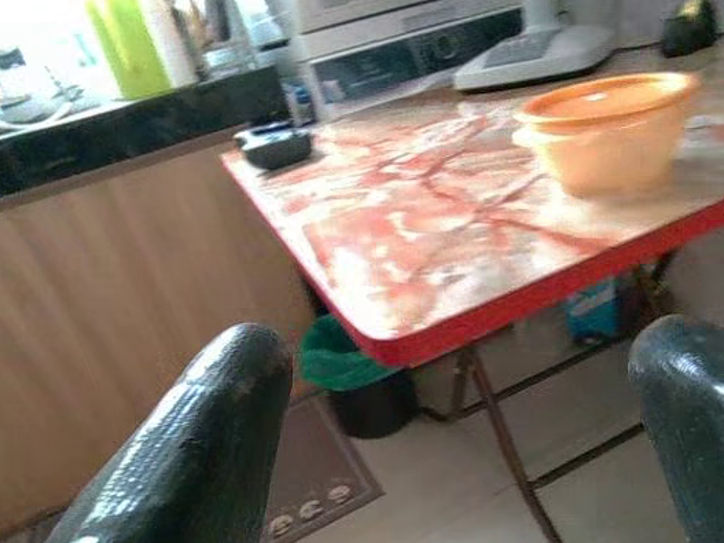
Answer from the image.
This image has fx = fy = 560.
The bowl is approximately 11 cm in width.
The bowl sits 35 cm from the camera.
